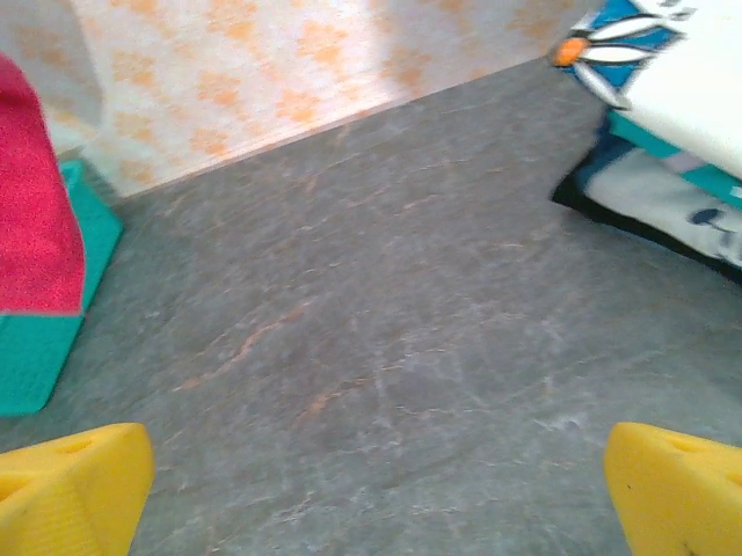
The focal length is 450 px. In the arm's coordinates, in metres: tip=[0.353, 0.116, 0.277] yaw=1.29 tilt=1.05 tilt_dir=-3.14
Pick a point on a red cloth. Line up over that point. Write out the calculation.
Red cloth: at (42, 257)
Spot straight below the gripper: (551, 507)
Offset right in the picture ≈ -0.338 m
Offset up in the picture ≈ 0.182 m
Picture right, in the arm's axes = (cos(yaw), sin(yaw)) = (cos(1.29), sin(1.29)) = (0.277, 0.961)
Picture up, in the arm's axes = (-sin(yaw), cos(yaw)) = (-0.961, 0.277)
Move = offset right × picture right + offset up × picture up = -0.338 × (0.277, 0.961) + 0.182 × (-0.961, 0.277) = (-0.269, -0.274) m
Goal = tip + move = (0.353, 0.116) + (-0.269, -0.274) = (0.084, -0.158) m
Distance to move = √((-0.269)² + (-0.274)²) = 0.384 m
Lined up before the move (within 0.02 m)? 0.384 ≥ 0.02, so no
